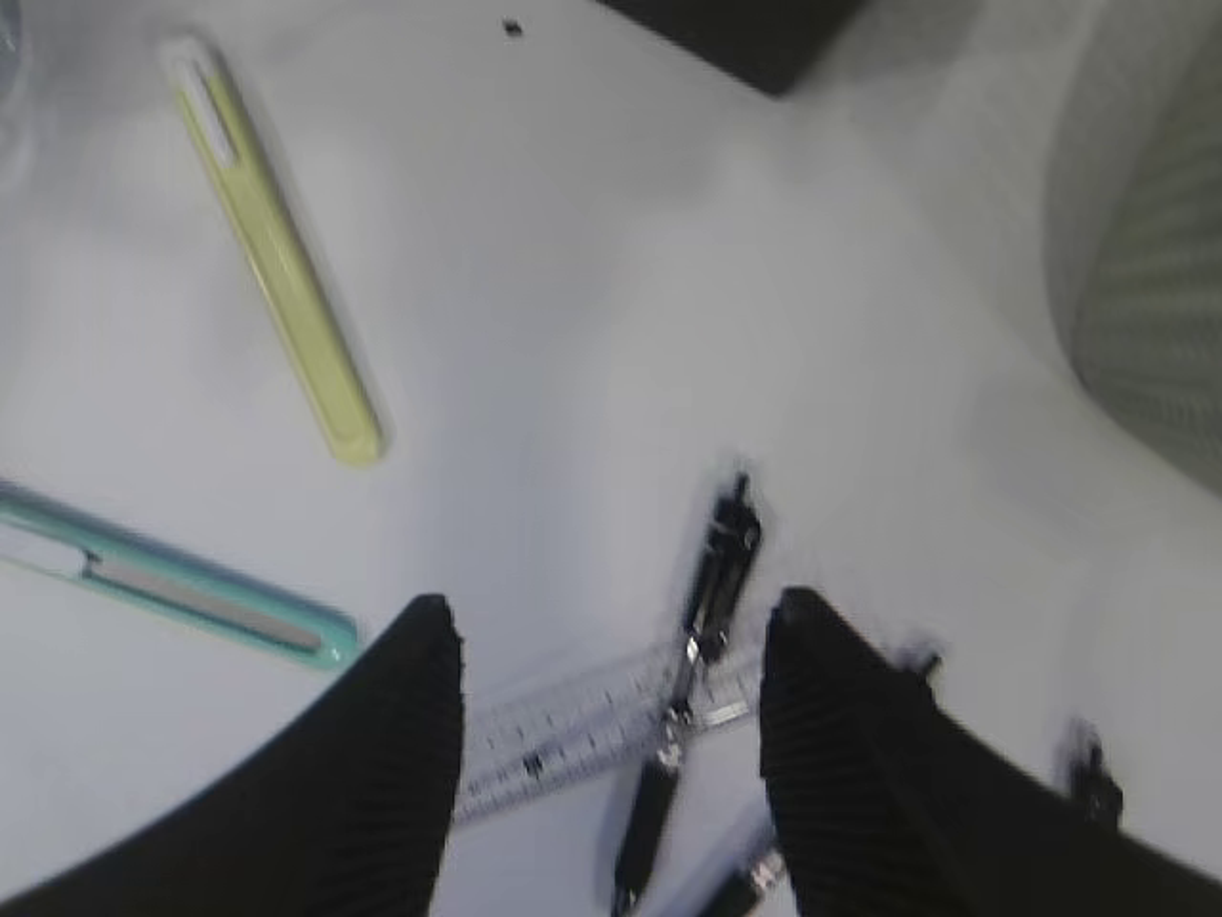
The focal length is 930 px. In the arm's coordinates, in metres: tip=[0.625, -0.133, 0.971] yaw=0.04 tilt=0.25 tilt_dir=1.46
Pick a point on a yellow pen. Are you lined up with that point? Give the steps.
Yellow pen: at (214, 113)
Going straight down, the gripper lands at: (574, 401)
Error right in the picture ≈ -0.103 m
Error up in the picture ≈ 0.084 m
Picture right, in the arm's axes = (cos(yaw), sin(yaw)) = (cos(0.04), sin(0.04)) = (0.999, 0.040)
Picture up, in the arm's axes = (-sin(yaw), cos(yaw)) = (-0.040, 0.999)
Move = error right × picture right + error up × picture up = -0.103 × (0.999, 0.040) + 0.084 × (-0.040, 0.999) = (-0.106, 0.080) m
Goal = tip + move = (0.625, -0.133) + (-0.106, 0.080) = (0.519, -0.053) m
Length of the move = √((-0.106)² + 0.080²) = 0.133 m
Lined up (within 0.02 m)? 0.133 ≥ 0.02, so no
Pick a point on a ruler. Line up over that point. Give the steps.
Ruler: at (541, 744)
Going straight down, the gripper lands at: (574, 401)
Error right in the picture ≈ -0.012 m
Error up in the picture ≈ -0.108 m
Picture right, in the arm's axes = (cos(yaw), sin(yaw)) = (cos(0.04), sin(0.04)) = (0.999, 0.040)
Picture up, in the arm's axes = (-sin(yaw), cos(yaw)) = (-0.040, 0.999)
Move = error right × picture right + error up × picture up = -0.012 × (0.999, 0.040) + (-0.108) × (-0.040, 0.999) = (-0.008, -0.108) m
Goal = tip + move = (0.625, -0.133) + (-0.008, -0.108) = (0.617, -0.241) m
Length of the move = √((-0.008)² + (-0.108)²) = 0.108 m
Lined up before moving (within 0.02 m)? 0.108 ≥ 0.02, so no
